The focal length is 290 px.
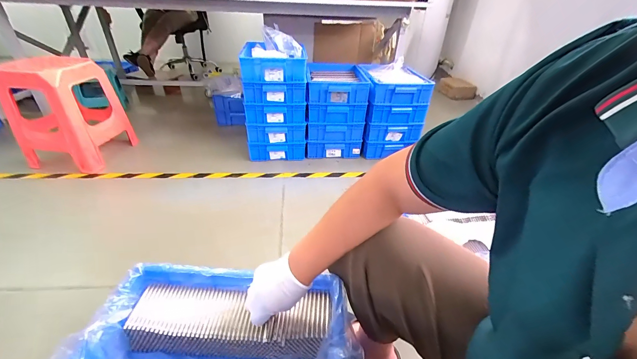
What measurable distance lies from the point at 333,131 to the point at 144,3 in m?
1.00

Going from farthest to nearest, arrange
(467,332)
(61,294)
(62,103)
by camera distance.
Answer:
(62,103) → (61,294) → (467,332)

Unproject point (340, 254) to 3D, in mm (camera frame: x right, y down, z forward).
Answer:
(34, 117, 449)

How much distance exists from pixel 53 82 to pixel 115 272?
76.1cm

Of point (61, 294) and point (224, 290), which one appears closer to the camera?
point (224, 290)

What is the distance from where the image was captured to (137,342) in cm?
50.7

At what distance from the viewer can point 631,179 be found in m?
0.14

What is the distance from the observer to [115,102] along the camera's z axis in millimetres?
1305

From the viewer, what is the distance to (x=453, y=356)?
37.8 centimetres

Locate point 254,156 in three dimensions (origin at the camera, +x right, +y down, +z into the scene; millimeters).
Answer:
(-324, -114, 1440)

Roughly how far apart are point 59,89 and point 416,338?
55.44 inches

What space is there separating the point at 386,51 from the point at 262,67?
1052 millimetres

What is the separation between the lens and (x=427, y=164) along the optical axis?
328 mm

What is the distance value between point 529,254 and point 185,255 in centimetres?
99.2

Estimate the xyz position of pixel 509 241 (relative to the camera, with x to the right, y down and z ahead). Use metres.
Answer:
(0.171, 0.056, 0.255)

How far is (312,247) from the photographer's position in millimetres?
449

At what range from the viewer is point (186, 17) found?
184.5cm

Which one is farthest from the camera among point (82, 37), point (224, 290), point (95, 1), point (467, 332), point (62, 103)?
point (82, 37)

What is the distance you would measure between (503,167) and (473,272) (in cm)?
24.4

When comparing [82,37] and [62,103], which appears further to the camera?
[82,37]

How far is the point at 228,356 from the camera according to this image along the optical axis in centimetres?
53.2

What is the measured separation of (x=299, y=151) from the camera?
1475 millimetres

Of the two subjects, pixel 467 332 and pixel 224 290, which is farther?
pixel 224 290
